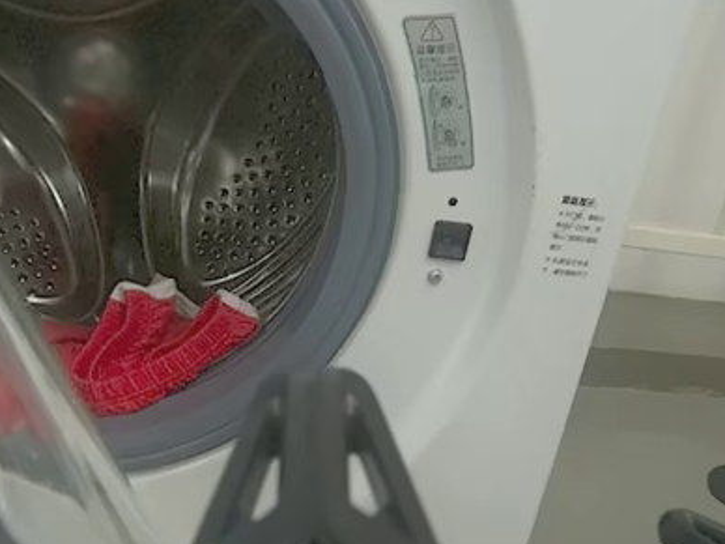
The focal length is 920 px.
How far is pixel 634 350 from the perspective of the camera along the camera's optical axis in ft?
4.958

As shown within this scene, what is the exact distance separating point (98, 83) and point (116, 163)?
7.2 cm

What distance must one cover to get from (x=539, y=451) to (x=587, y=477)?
686 millimetres

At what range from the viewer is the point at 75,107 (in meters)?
0.765

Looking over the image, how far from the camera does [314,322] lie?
1.688ft

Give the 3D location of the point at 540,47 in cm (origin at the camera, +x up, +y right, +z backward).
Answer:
(11.0, 8.8, -44.9)

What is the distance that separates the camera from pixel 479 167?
0.487m

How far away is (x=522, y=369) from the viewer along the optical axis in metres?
0.521

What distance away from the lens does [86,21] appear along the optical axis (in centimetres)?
72.0

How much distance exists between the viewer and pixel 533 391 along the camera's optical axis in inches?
20.77

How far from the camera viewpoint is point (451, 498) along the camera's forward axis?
21.40 inches

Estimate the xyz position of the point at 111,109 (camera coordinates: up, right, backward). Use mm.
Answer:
(139, -216, -771)

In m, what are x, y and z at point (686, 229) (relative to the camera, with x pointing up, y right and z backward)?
(0.070, 0.548, -1.557)

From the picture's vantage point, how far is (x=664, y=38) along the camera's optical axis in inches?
18.11
